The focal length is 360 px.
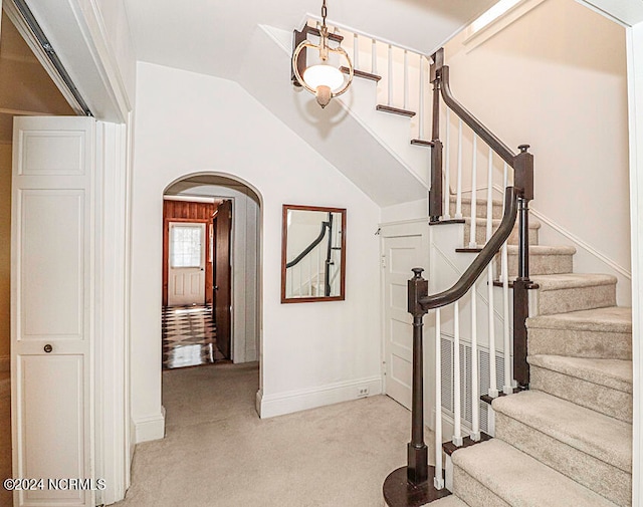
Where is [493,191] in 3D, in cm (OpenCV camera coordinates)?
(160, -58, 334)

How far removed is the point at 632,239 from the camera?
1.11 metres

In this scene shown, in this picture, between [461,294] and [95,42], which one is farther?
[461,294]

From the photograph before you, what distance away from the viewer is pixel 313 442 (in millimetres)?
2621

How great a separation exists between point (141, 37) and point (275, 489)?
2995mm

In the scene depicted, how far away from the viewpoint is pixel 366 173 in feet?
10.1

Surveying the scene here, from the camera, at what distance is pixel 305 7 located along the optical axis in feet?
7.04

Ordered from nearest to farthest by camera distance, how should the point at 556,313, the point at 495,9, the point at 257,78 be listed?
the point at 556,313, the point at 257,78, the point at 495,9

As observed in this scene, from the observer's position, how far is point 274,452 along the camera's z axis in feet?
8.16

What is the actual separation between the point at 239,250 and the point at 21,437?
297 cm

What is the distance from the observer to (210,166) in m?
2.88

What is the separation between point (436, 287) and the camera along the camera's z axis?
2775 mm

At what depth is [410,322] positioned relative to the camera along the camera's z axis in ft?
10.3

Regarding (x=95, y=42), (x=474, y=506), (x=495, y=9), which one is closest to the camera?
(x=95, y=42)

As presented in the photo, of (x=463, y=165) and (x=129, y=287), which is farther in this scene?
(x=463, y=165)

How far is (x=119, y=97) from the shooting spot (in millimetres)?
1825

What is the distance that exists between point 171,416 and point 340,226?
7.22ft

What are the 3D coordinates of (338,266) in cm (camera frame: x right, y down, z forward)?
(15, 12, 334)

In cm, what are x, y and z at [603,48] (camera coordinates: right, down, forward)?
(199, -145, 253)

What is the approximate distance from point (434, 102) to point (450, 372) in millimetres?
2050

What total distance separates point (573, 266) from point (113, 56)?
3.26 m

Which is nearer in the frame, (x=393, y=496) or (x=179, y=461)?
(x=393, y=496)

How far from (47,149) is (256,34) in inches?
56.8
